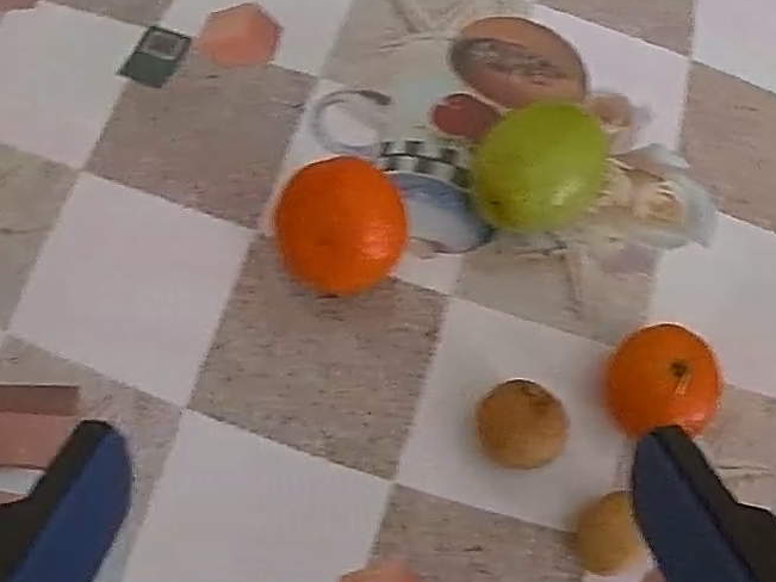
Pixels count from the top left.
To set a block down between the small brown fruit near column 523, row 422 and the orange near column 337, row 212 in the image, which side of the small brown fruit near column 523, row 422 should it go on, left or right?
left
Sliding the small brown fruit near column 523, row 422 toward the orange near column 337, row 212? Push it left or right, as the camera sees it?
left
